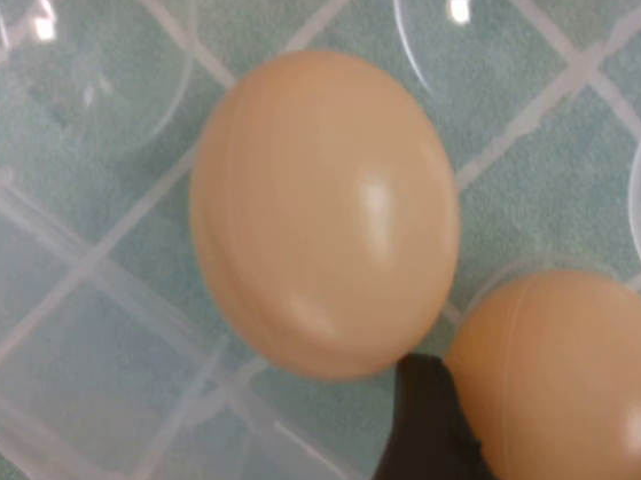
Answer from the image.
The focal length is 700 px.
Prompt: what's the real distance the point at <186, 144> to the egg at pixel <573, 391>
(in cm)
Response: 8.5

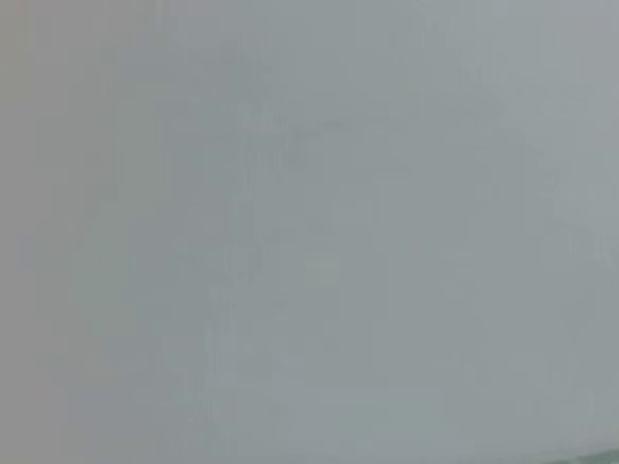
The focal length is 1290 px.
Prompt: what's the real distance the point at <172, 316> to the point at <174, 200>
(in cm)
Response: 6.5

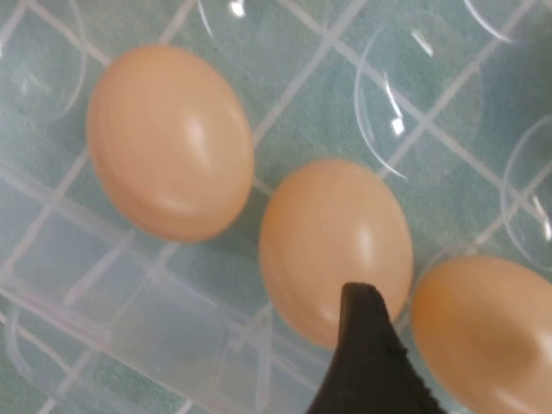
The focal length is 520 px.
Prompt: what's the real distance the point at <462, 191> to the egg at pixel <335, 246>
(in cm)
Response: 5.8

